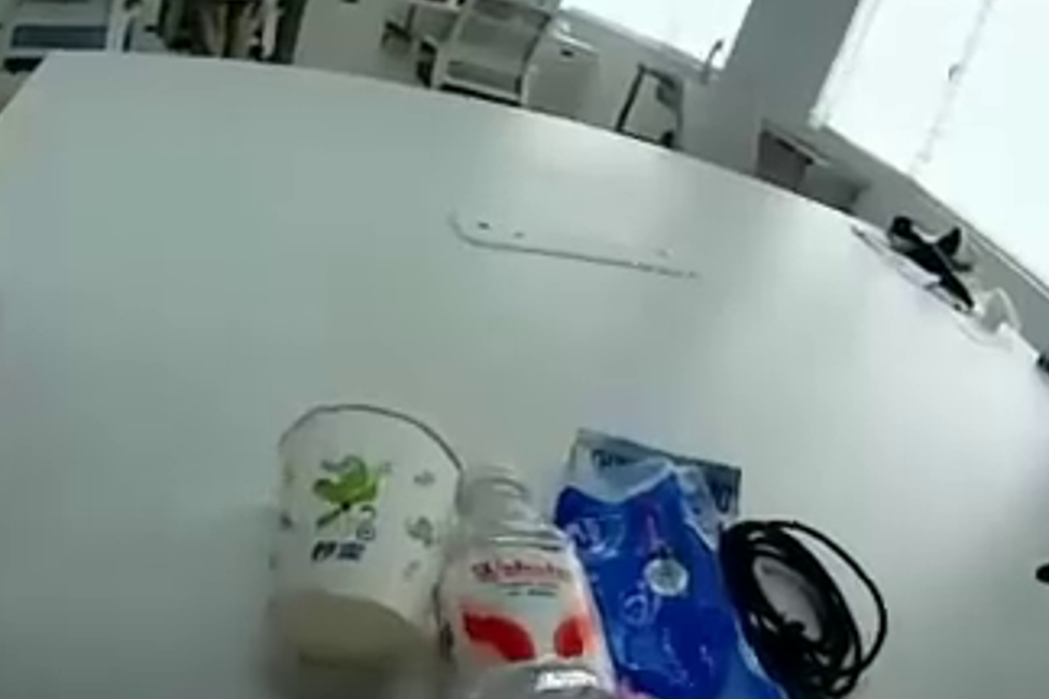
**From the camera's view, a person staring at the cup hears 'look at the blue packet near (642, 522)'. Which way do they turn, right or left?**
Right

**Which way, right or left in the camera's view, would the blue packet near (642, 522) move if kicked on the side turned toward the cup?**
Right

